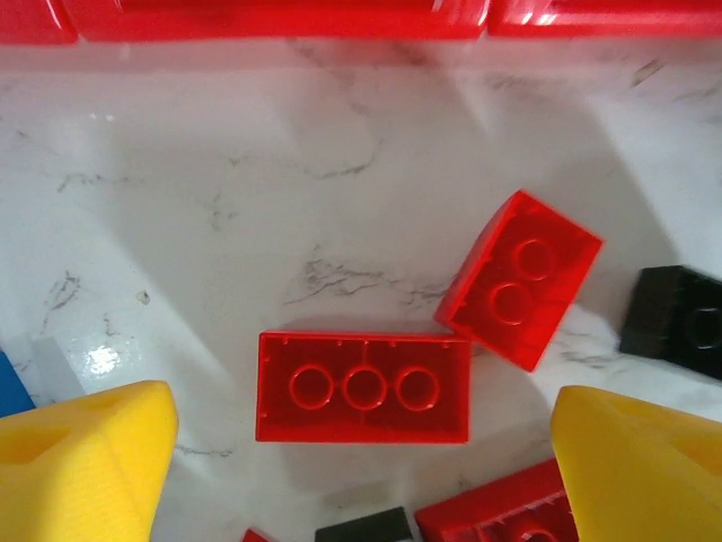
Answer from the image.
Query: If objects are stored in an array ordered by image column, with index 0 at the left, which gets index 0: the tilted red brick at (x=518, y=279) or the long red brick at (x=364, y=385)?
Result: the long red brick
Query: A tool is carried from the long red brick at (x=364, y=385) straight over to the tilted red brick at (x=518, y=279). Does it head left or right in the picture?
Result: right
